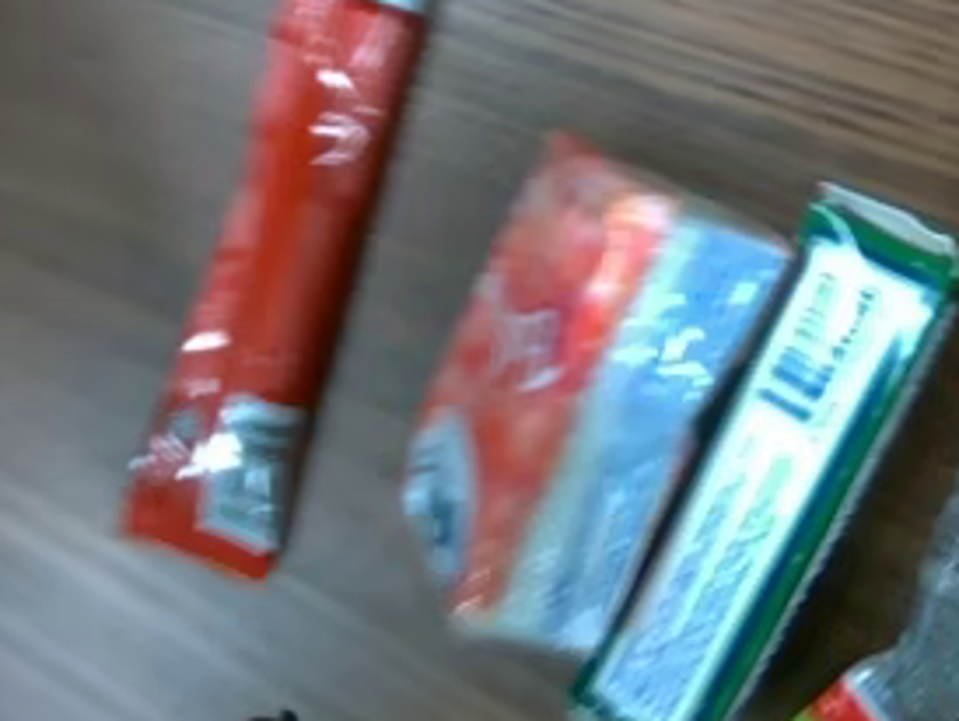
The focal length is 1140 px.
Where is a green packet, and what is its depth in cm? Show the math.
Location: (831, 379)
Edges: (697, 469), (835, 537)
Span in the image = √((835 - 697)² + (537 - 469)²) = 154 px
Actual span ≈ 2.4 cm
Distance from the camera = focal length · actual span / span in the image = 1140 · 2.4 / 154 = 17.8 cm
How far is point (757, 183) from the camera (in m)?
0.208
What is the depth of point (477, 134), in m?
0.224
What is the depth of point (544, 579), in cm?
17.3
